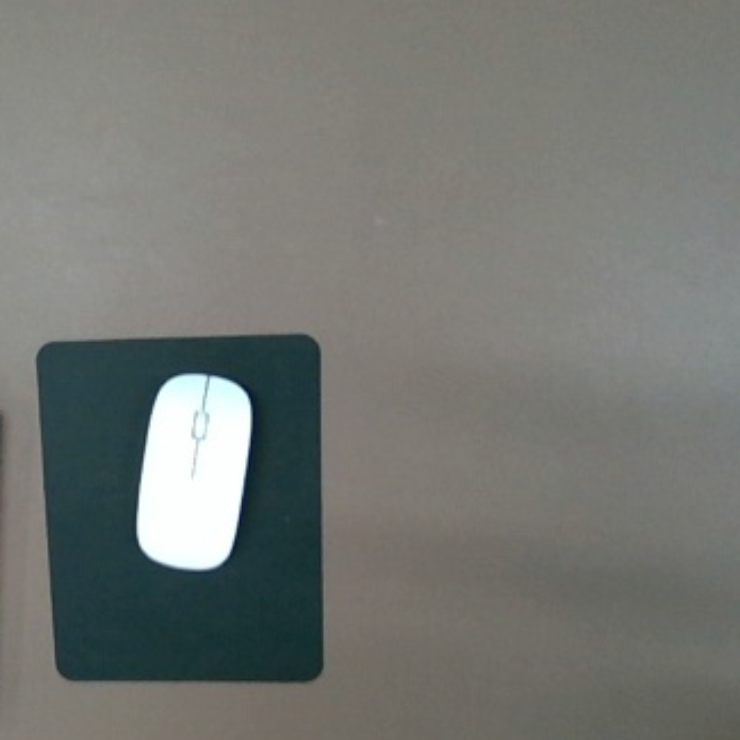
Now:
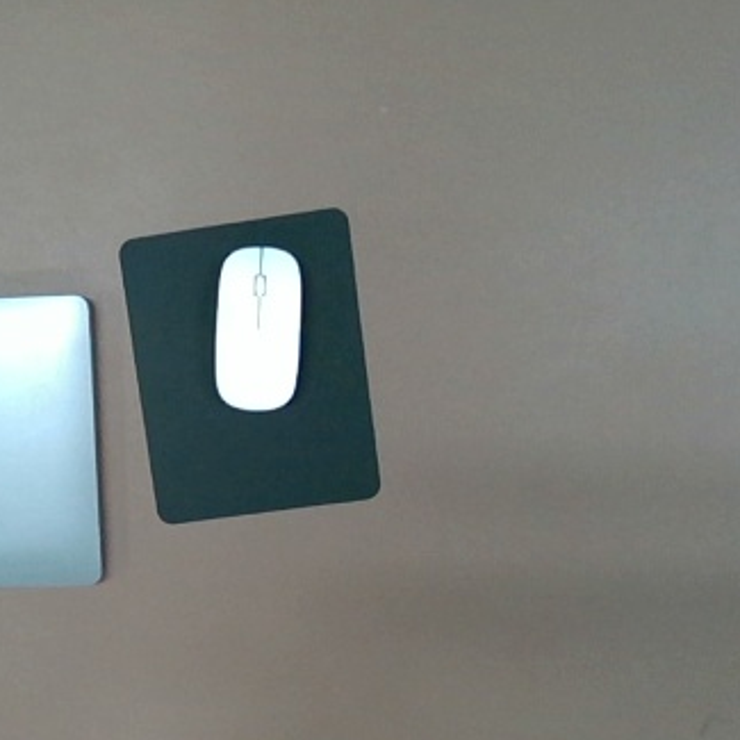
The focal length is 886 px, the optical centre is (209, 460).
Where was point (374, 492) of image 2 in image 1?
[316, 674]
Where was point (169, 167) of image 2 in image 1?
[106, 260]
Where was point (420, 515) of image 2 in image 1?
[366, 708]
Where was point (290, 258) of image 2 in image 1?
[241, 393]
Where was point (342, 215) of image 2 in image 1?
[313, 344]
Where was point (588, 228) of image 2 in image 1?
[613, 396]
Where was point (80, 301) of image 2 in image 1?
out of view
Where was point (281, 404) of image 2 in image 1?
[213, 564]
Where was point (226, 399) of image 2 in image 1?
[148, 552]
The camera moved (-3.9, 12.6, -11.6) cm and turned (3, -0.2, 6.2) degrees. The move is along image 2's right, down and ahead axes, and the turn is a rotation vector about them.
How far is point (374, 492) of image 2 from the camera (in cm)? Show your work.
In image 1: (316, 674)
Lens distortion: small
Corrected for the turn = (316, 674) rotated by (-3, 0.2, -6.2) degrees = (346, 711)
Shift in y = 711 − 492 = 219 px
Pixels from centre = 711 − 460 = 251 px
Depth = (focal length × move down − pixels from centre × move ahead) / shift = (886 × 12.6 − 251 × (-11.6)) / 219 = (11163.6 − (-2911.6)) / 219 = 14075.2 / 219 = 64.3 cm
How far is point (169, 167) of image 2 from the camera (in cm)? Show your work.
In image 1: (106, 260)
Lens distortion: small
Corrected for the turn = (106, 260) rotated by (-3, 0.2, -6.2) degrees = (92, 320)
Shift in y = 320 − 167 = 153 px
Pixels from centre = 320 − 460 = -140 px
Depth = (focal length × move down − pixels from centre × move ahead) / shift = (886 × 12.6 − (-140) × (-11.6)) / 153 = (11163.6 − 1624) / 153 = 9539.6 / 153 = 62.4 cm
